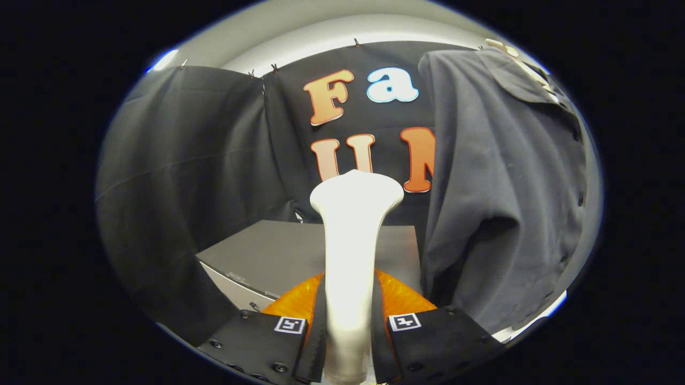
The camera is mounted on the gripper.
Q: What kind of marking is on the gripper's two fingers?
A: Black and white square markers
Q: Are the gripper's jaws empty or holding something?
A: Holding something
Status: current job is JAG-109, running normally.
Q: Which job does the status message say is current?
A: The current job is JAG-109.
Q: Compute the depth of the point @ column 350, row 240 in camera coordinates. Use cm.
A: 11.9 cm.
Q: What's the depth to pixel column 309, row 238? Use cm.
A: 42.1 cm.
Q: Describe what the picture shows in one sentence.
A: A gripper holds a smooth white object in front of dark cloth with large letters on it, with a grey box-like unit below.
Q: Straight-line distance, pixel column 231, row 170 to the point @ column 272, row 251? Use cm.
A: 65.7 cm.
Q: Which has the larger distance to the camera, the point @ column 272, row 251 or pixel column 356, row 160?
A: Pixel column 356, row 160.
